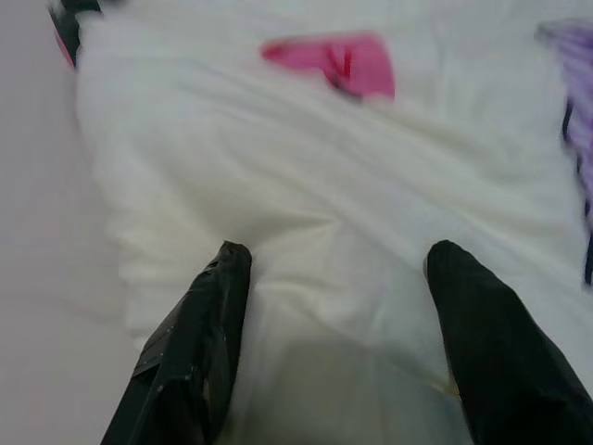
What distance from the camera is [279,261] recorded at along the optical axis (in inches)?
4.00

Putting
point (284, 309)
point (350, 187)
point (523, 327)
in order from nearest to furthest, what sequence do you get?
point (523, 327) < point (284, 309) < point (350, 187)

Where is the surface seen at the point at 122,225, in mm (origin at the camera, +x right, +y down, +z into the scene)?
(-57, 1, 122)

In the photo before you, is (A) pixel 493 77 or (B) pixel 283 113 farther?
(A) pixel 493 77

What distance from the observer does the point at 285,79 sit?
0.148 m

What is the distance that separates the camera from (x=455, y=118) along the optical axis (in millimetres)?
142

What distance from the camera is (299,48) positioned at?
0.162 meters

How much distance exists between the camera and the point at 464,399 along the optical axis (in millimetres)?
76

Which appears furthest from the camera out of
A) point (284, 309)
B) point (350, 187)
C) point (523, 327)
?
point (350, 187)

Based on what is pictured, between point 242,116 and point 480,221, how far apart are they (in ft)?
0.282

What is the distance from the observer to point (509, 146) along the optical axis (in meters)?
0.138

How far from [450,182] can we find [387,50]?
0.071 m

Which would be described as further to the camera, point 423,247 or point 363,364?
point 423,247

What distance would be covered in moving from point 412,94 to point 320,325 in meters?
0.103

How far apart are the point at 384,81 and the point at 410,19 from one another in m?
0.068

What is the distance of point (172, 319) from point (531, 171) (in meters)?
0.128

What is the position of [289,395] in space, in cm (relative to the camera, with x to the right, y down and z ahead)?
(-0.2, 3.9, 8.5)

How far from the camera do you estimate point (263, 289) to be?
97 millimetres

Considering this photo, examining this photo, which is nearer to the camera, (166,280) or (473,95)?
(166,280)

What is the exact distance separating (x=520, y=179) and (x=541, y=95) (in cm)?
4.5

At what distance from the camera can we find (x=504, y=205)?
0.126m

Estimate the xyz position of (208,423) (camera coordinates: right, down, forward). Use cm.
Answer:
(-1.7, 3.7, 7.0)

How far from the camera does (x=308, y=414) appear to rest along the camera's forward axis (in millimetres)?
84
